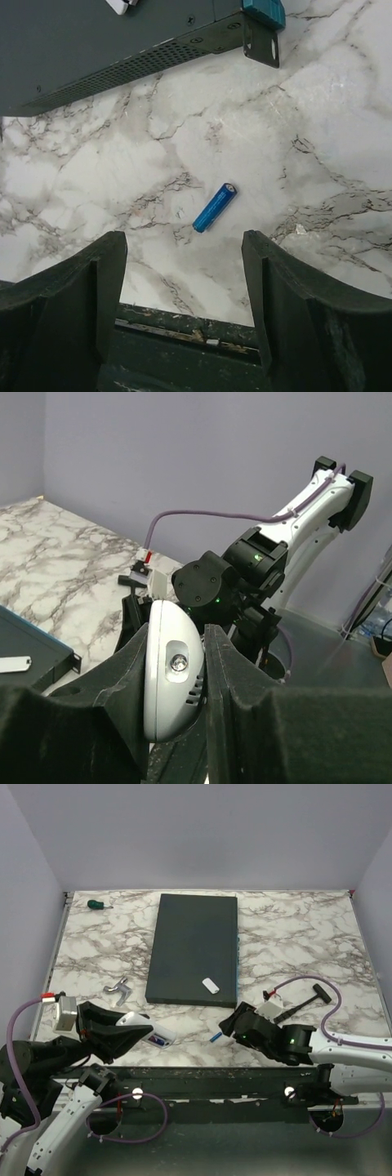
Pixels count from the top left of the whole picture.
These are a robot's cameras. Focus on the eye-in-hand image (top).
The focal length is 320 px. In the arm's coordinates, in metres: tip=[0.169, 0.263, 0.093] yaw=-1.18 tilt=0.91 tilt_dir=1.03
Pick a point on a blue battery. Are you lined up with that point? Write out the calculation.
Blue battery: pixel (215, 207)
Spot straight below the gripper: (261, 209)
Gap right in the picture ≈ -0.030 m
Gap up in the picture ≈ -0.001 m
Picture right, in the arm's axes = (cos(yaw), sin(yaw)) = (cos(-1.18), sin(-1.18)) = (0.381, -0.925)
Picture up, in the arm's axes = (-sin(yaw), cos(yaw)) = (0.925, 0.381)
Move = gap right * picture right + gap up * picture up = -0.030 * (0.381, -0.925) + (-0.001) * (0.925, 0.381) = (-0.012, 0.027) m
Target = tip + move = (0.169, 0.263) + (-0.012, 0.027) = (0.157, 0.290) m
Length of the move = sqrt((-0.012)^2 + 0.027^2) = 0.030 m
Lined up (within 0.02 m)? 0.030 >= 0.02, so no
